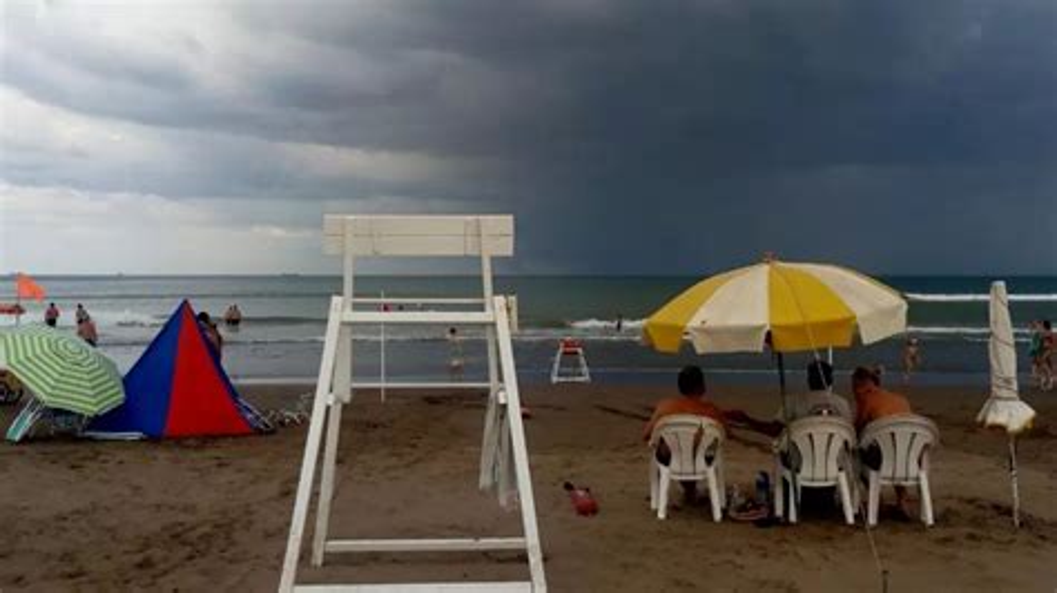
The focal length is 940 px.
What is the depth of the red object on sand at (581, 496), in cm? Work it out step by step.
Opposite edges: (571, 481), (588, 516)
Physical size ≈ 29.7 cm
Size in the image = √((588 − 571)² + (516 − 481)²) = 39 px
Depth = focal length × physical size / size in the image = 940 × 29.7 / 39 = 715.8 cm
